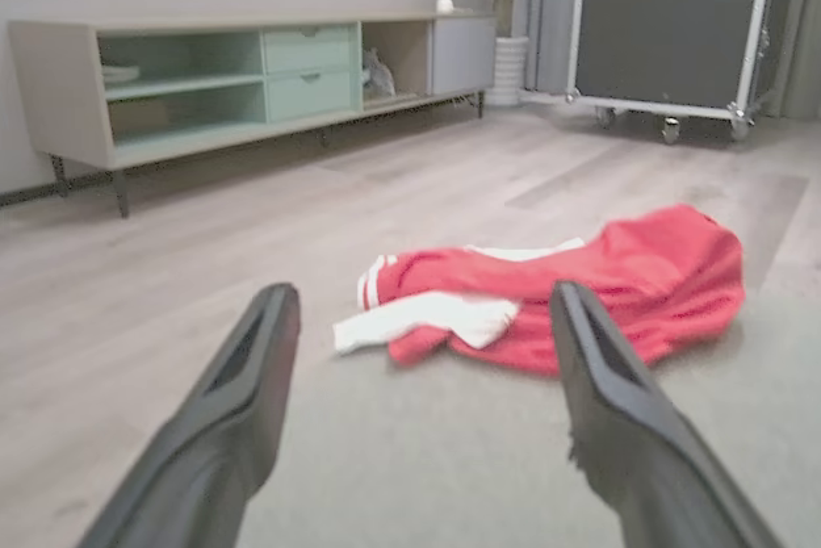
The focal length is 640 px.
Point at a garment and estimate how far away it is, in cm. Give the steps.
Pixel: (662, 258)
Edge pixels: (335, 341), (741, 270)
Span in the image = sqrt((741 - 335)^2 + (341 - 270)^2) = 412 px
Actual span: about 27.3 cm
Distance = focal length * actual span / span in the image = 640 * 27.3 / 412 = 42.4 cm
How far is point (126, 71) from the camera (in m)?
1.811
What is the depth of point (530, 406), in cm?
34.2
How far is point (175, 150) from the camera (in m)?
1.801
